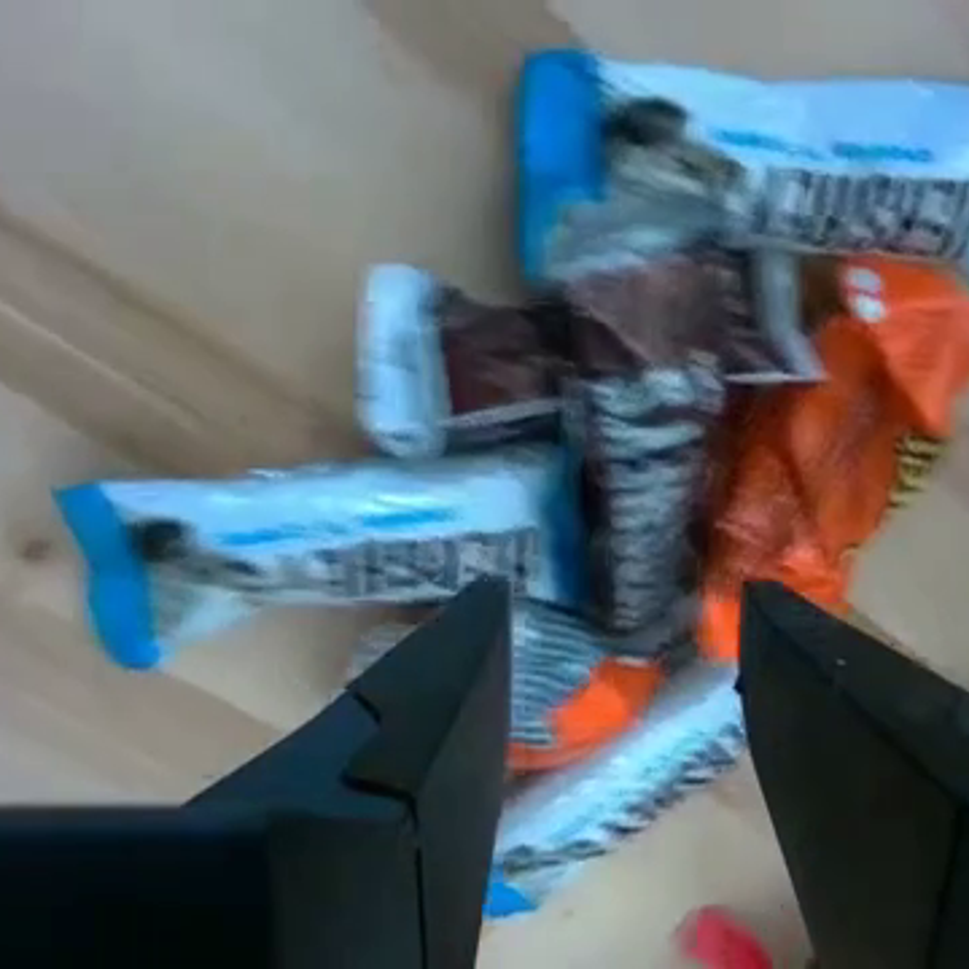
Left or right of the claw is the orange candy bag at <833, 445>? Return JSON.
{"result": "right"}
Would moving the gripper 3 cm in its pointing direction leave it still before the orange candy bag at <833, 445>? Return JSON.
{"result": true}
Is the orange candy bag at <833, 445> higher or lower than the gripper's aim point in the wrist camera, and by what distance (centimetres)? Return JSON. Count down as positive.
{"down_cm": -0.7}
